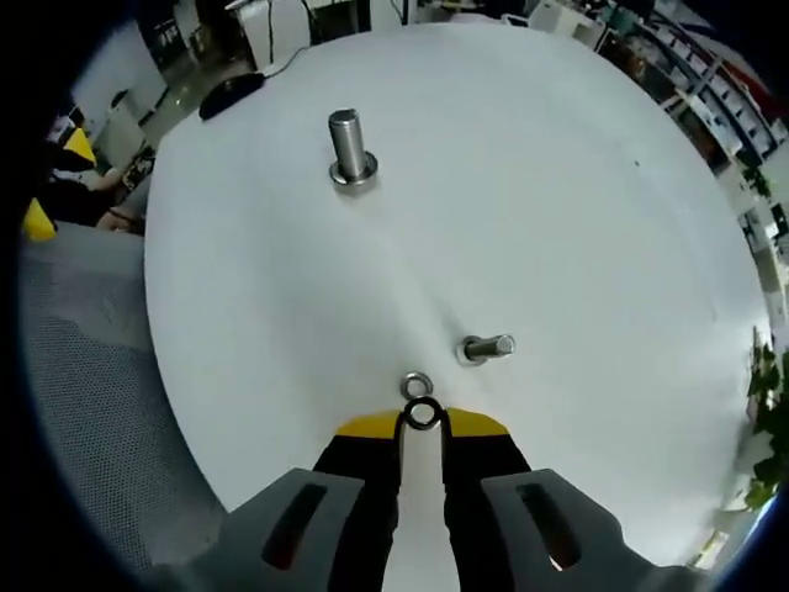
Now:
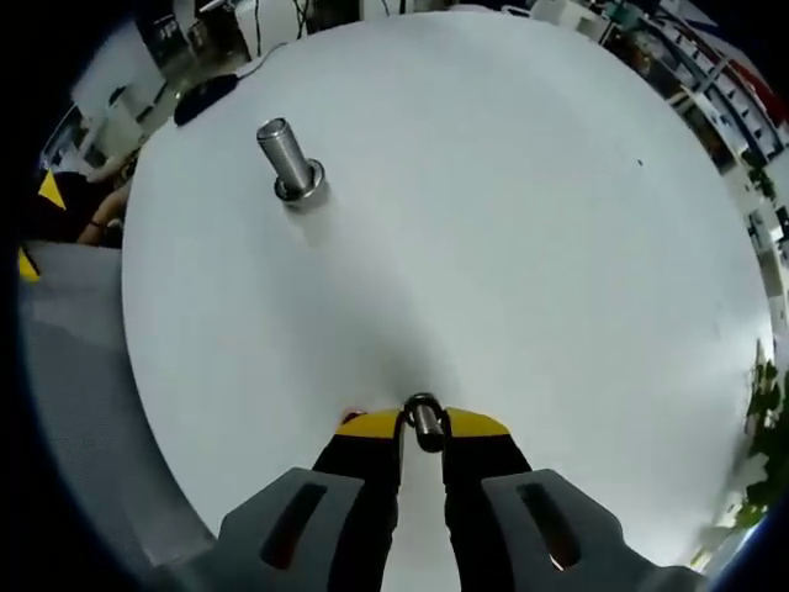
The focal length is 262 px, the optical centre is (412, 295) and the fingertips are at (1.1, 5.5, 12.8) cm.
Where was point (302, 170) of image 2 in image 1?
[359, 159]
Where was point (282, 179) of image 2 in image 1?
[340, 164]
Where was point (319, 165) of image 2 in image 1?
[372, 158]
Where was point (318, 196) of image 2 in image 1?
[367, 184]
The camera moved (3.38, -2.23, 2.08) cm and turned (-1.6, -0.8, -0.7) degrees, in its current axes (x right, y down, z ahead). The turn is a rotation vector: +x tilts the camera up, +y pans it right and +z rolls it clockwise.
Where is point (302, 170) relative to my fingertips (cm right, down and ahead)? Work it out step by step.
Same point in image 1: (359, 159)
Lens distortion: too large to triangulate
Depth by eye ~ 13.4 cm
Right of the camera ~ -6.6 cm
Down from the camera ~ -7.5 cm
From the fingertips = (right, down, depth) - fingertips = (-6.6, -7.5, 13.4) - (1.1, 5.5, 12.8) = (-7.7, -13.0, 0.6) cm
If I closed now, would that point be between the fingertips? no
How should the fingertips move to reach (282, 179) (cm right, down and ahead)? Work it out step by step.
Same point in image 1: (340, 164)
Lens distortion: too large to triangulate
Depth by eye ~ 13.5 cm
Right of the camera ~ -8.0 cm
Down from the camera ~ -7.1 cm
From the fingertips = (right, down, depth) - fingertips = (-8.0, -7.1, 13.5) - (1.1, 5.5, 12.8) = (-9.1, -12.6, 0.7) cm
If I closed now, would that point be between the fingertips? no
